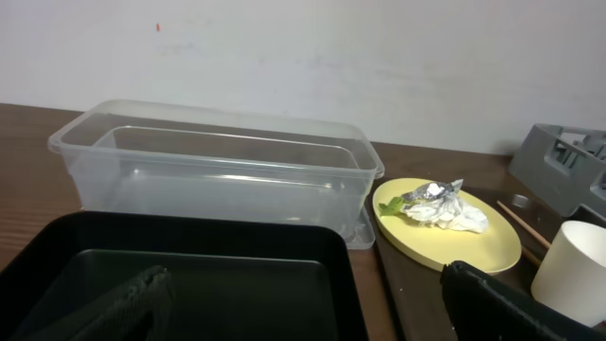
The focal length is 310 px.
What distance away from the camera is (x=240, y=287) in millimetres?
286

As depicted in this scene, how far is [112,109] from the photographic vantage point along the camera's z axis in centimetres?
37.1

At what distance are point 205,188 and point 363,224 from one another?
19.5 cm

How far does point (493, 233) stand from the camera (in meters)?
0.405

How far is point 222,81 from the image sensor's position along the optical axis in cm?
56.7

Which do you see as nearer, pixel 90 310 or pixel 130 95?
pixel 90 310

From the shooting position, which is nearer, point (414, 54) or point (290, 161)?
point (290, 161)

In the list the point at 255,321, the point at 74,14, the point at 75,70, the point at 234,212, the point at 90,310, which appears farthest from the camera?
the point at 75,70

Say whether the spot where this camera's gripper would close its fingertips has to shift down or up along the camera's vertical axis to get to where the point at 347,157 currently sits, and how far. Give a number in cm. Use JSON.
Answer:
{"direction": "up", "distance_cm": 5.1}

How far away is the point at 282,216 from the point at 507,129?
22.55 inches

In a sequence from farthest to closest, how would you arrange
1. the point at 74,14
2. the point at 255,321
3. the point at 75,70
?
the point at 75,70 > the point at 74,14 > the point at 255,321

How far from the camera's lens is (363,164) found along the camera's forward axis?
13.67 inches

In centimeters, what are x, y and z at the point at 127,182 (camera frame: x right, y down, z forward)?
(-16.9, 1.1, 29.0)

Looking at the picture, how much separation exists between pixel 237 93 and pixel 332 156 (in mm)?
262

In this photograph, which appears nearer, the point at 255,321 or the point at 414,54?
the point at 255,321

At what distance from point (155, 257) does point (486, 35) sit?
63.3 centimetres

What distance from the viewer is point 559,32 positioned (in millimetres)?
560

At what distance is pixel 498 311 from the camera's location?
66 mm

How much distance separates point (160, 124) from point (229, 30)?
22.9 centimetres

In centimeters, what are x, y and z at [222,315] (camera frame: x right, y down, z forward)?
(-6.9, 12.2, 25.8)

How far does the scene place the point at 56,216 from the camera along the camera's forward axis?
1.100 ft

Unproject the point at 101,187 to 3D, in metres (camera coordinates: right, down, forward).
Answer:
(-0.194, 0.015, 0.291)

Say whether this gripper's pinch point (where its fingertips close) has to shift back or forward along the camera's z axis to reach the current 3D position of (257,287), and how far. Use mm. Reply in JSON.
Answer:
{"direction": "forward", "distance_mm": 193}

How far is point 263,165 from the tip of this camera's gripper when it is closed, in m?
0.200

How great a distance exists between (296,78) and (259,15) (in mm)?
122

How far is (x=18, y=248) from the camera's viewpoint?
292 mm

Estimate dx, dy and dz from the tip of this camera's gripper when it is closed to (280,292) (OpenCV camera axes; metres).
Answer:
(-0.022, 0.080, 0.193)
